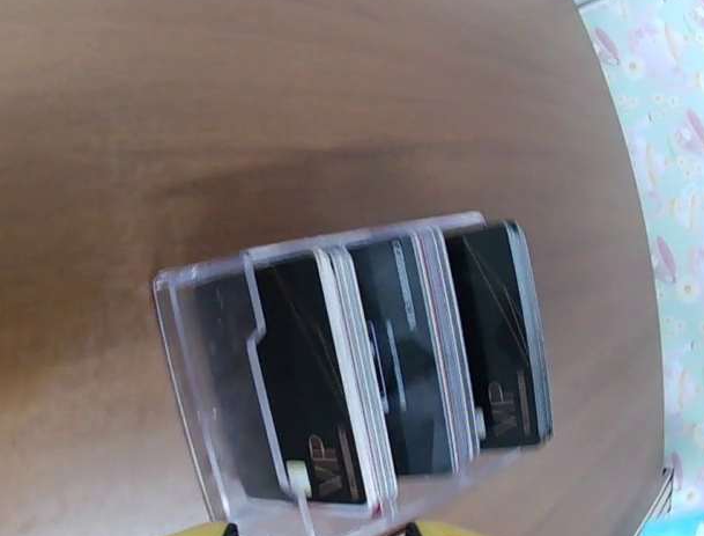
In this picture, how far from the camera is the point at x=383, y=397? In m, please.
0.156 m
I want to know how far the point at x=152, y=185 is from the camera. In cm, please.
17.2 cm
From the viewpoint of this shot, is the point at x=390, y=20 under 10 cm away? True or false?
false
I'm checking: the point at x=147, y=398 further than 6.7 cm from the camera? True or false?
true
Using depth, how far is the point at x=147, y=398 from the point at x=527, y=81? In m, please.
0.365 m
